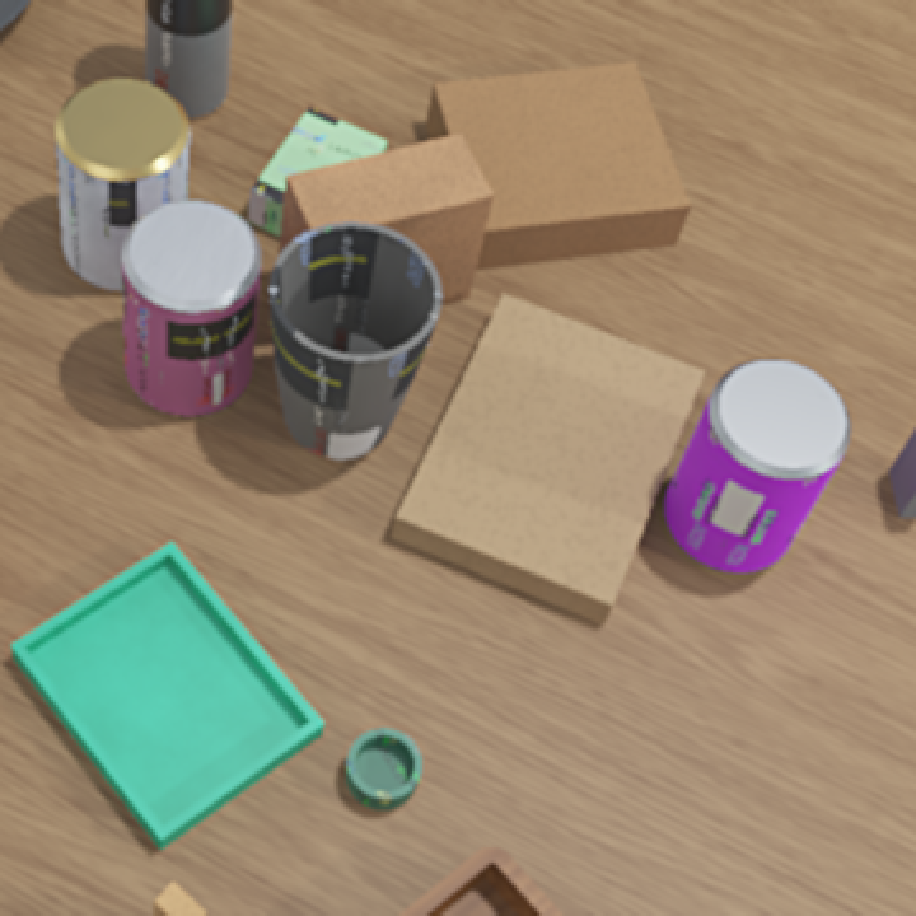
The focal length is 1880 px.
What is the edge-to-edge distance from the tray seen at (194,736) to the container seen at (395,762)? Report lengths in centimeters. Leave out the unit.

1.8

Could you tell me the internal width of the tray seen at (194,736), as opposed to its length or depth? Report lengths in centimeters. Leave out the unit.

9.3

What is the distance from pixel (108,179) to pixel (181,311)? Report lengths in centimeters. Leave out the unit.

9.7

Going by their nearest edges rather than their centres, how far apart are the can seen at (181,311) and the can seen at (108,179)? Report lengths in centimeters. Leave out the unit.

2.2

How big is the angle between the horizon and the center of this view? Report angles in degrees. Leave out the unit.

57

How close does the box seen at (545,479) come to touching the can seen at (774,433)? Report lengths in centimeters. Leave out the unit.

0.5

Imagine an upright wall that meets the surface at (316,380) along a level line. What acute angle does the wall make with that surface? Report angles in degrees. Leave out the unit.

6

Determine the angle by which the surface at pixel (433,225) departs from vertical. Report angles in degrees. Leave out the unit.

0

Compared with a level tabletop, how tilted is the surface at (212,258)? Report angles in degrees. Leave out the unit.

0

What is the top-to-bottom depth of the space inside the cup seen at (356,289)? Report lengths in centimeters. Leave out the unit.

11.3

